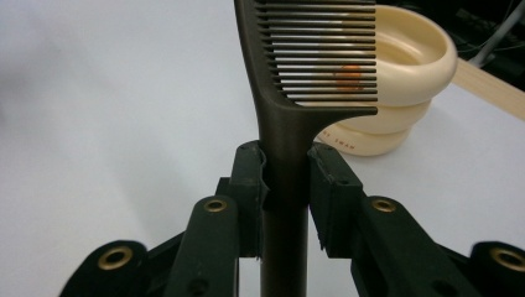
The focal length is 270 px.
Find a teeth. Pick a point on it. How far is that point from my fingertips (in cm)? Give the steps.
Where the fingertips would meet: at (283, 163), depth: about 11.2 cm
Teeth: at (317, 34), depth: about 8.7 cm
Forward = object depth - fingertip depth = 8.7 - 11.2 = -2.5 cm
Right of the fingertips: about 0.9 cm
Down from the fingertips: about -4.4 cm
Total distance = sqrt(forward^2 + right^2 + down^2) = sqrt((-2.5)^2 + 0.9^2 + (-4.4)^2) = 5.1 cm
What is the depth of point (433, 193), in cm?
23.5
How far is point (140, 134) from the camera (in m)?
0.26
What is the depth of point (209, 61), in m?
0.33
